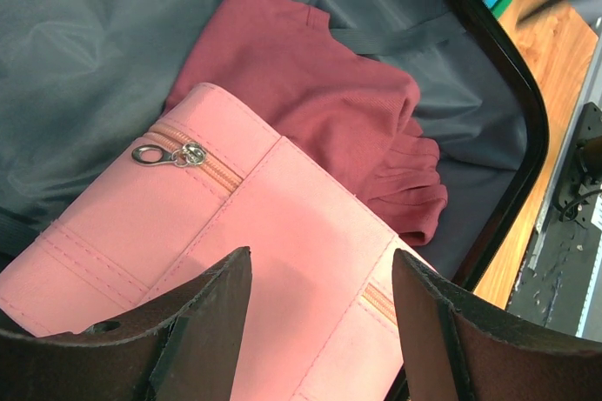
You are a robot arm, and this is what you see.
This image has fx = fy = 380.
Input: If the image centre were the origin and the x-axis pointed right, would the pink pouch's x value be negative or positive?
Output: negative
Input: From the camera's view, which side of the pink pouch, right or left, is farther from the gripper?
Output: left
